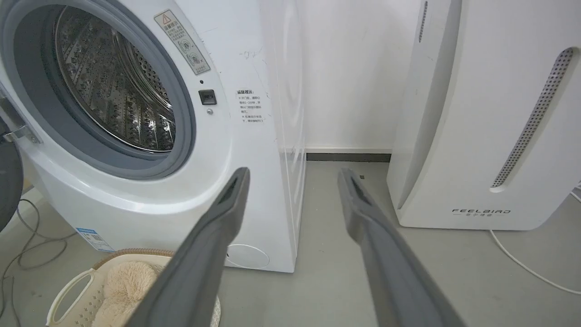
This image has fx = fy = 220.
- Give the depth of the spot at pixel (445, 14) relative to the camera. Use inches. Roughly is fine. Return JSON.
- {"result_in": 15}
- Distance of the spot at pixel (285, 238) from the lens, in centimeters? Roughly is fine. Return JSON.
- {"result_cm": 47}
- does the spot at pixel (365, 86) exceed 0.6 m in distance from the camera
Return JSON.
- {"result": true}
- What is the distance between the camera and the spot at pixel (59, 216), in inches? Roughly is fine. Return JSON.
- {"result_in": 33}
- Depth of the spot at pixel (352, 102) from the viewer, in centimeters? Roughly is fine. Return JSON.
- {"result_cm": 81}
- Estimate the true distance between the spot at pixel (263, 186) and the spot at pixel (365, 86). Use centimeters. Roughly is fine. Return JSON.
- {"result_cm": 57}
